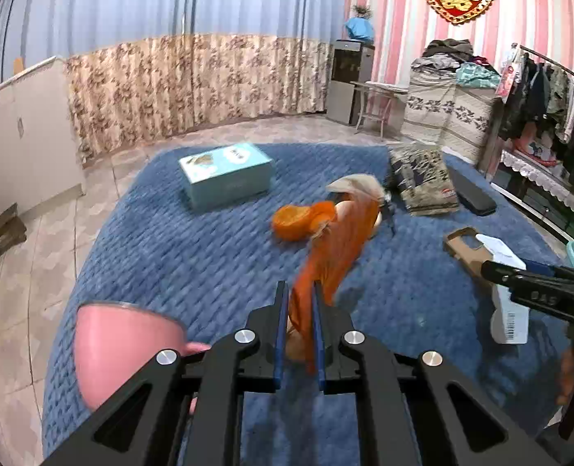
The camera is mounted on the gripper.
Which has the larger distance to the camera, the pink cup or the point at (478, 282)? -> The point at (478, 282).
